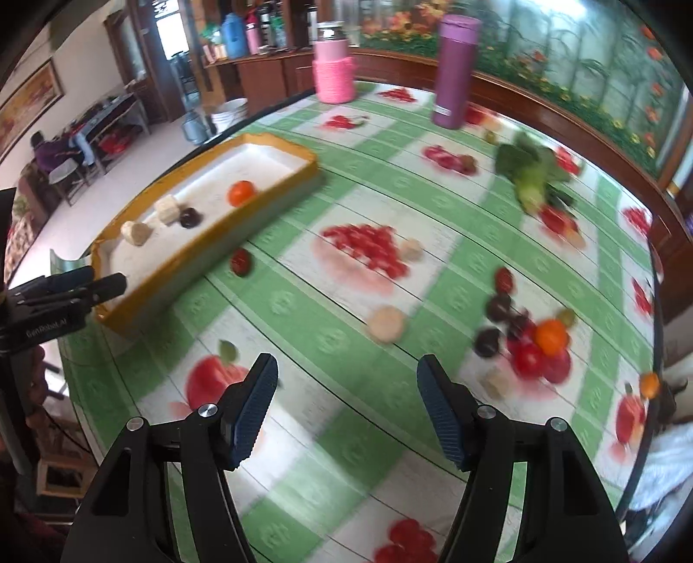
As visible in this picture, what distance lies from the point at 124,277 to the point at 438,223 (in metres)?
0.305

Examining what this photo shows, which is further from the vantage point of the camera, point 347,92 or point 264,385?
point 347,92

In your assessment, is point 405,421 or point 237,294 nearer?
point 405,421

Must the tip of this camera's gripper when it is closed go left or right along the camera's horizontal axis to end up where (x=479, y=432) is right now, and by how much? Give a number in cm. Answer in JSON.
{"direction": "right", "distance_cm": 4.1}

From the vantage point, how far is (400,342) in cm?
20.6

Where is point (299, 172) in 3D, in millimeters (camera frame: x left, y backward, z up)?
(47, -256, 122)

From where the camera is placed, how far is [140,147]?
7.342 feet

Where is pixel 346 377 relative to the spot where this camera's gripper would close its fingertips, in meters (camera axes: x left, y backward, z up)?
(-0.001, -0.065, -0.031)

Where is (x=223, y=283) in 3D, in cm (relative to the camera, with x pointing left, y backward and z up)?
(11.8, -24.2, 0.6)

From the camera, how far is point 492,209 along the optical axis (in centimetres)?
27.7

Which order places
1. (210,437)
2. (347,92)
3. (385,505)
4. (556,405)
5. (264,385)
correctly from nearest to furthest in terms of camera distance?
(210,437) < (264,385) < (385,505) < (556,405) < (347,92)

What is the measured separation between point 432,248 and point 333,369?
0.148 metres

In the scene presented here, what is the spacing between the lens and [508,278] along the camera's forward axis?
0.211 metres

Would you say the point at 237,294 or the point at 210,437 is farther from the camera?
the point at 237,294

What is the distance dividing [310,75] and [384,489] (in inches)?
64.98

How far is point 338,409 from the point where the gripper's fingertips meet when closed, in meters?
0.074

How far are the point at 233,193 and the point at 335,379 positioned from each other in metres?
0.228

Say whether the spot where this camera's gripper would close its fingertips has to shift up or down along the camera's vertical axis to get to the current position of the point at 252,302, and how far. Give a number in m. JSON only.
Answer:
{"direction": "up", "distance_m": 0.025}

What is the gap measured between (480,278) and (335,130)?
0.326 m

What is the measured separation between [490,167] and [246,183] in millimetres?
339

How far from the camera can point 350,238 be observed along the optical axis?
259 mm

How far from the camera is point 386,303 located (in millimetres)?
223

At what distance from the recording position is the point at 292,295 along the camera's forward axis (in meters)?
0.232

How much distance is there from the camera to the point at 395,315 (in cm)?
20.1

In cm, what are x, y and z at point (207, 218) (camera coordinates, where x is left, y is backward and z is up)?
(16.8, -29.0, 8.7)

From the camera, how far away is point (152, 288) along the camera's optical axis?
197 millimetres

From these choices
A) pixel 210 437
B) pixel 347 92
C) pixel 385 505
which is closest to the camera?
pixel 210 437
